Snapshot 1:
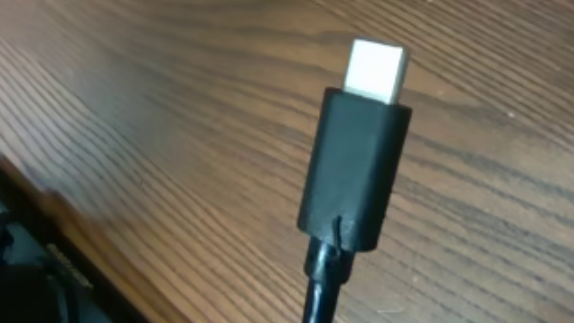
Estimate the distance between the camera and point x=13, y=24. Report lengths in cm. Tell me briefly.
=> Point x=13, y=24 sits 44.3 cm from the camera.
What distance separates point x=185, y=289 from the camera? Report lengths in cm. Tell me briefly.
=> The camera depth at point x=185, y=289 is 33.7 cm.
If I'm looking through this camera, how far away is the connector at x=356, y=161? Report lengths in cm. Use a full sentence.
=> The image puts the connector at x=356, y=161 at a depth of 8.2 cm.
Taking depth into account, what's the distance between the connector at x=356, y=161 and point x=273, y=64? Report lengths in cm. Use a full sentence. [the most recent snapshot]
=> The actual distance between the connector at x=356, y=161 and point x=273, y=64 is close to 23.6 cm.
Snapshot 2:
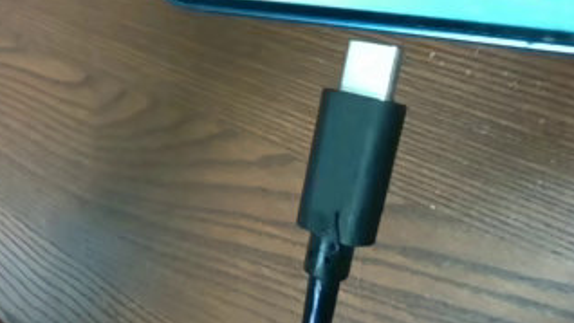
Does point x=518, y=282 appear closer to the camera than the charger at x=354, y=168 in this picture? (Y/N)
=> N
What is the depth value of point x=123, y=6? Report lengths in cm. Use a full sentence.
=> The distance from the camera to point x=123, y=6 comes out to 40.9 cm.
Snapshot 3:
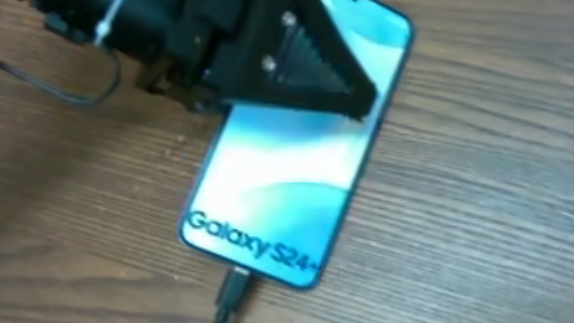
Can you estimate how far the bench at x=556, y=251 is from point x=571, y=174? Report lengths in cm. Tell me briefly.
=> From point x=571, y=174 to the bench at x=556, y=251 it is 4.0 cm.
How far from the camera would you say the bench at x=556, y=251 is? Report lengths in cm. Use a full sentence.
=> Looking through the camera, the bench at x=556, y=251 is about 27.7 cm away.
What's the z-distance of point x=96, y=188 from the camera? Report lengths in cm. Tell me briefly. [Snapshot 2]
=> The camera depth at point x=96, y=188 is 39.9 cm.
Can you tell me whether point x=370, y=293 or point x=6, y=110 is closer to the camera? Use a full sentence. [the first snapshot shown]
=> In the depth comparison of point x=370, y=293 and point x=6, y=110, the closer one is point x=370, y=293.
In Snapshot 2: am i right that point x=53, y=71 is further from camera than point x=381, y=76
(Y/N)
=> Y
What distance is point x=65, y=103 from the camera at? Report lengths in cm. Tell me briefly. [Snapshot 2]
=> Measured from the camera, point x=65, y=103 is 42.7 cm away.
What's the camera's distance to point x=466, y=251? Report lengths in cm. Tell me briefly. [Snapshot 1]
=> Point x=466, y=251 lies at roughly 24.9 cm from the camera.
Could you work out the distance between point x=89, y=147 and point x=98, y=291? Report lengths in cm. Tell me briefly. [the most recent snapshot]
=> The distance separating point x=89, y=147 and point x=98, y=291 is roughly 8.8 cm.
